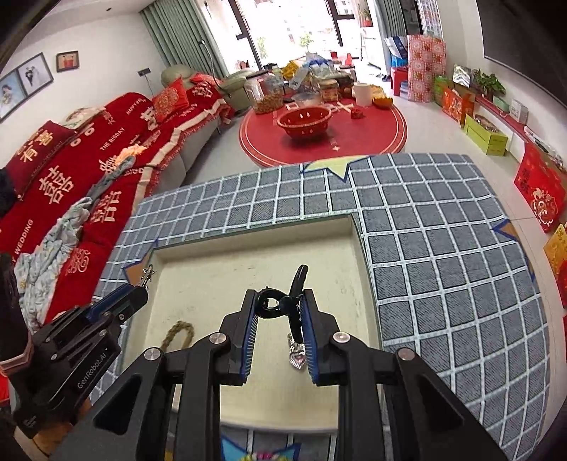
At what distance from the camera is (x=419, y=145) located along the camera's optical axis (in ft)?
3.765

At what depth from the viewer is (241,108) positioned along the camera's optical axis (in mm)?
2034

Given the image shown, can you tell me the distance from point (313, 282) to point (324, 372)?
170 mm

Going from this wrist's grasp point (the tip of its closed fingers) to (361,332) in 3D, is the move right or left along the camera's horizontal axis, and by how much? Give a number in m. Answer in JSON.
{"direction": "right", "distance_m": 0.078}

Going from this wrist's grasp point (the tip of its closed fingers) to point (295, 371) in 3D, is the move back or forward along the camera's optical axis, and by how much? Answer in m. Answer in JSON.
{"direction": "forward", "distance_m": 0.049}

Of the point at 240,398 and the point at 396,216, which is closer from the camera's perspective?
the point at 240,398

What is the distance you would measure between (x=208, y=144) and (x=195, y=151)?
49.4 cm

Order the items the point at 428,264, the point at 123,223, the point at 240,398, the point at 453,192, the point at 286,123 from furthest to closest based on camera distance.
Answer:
1. the point at 123,223
2. the point at 286,123
3. the point at 453,192
4. the point at 428,264
5. the point at 240,398

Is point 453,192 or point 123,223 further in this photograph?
point 123,223

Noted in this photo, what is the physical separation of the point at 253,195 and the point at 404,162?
0.261m

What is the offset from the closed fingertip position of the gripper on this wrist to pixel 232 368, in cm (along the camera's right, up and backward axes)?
(-1.6, -0.5, 6.6)

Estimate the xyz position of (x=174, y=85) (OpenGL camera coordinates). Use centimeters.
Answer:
(-97.2, 147.5, -148.3)

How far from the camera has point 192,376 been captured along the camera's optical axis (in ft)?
0.173

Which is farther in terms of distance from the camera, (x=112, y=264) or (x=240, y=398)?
(x=112, y=264)

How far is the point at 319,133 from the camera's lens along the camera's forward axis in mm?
603

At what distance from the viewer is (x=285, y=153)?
0.624 meters

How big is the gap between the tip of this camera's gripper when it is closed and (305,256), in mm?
127

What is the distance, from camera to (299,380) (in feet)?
0.563

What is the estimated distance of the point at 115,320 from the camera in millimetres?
124

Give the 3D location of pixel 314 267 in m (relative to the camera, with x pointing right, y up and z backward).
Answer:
(0.041, -0.028, -0.239)

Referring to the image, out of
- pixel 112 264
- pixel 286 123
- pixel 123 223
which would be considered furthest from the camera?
pixel 123 223

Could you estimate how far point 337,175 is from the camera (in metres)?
0.324

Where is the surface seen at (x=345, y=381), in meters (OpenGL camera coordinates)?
(0.021, -0.044, -0.056)

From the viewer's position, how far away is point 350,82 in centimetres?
81.9

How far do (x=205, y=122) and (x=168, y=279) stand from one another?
1681 millimetres

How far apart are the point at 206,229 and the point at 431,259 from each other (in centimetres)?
31.7

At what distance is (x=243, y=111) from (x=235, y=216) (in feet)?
7.494
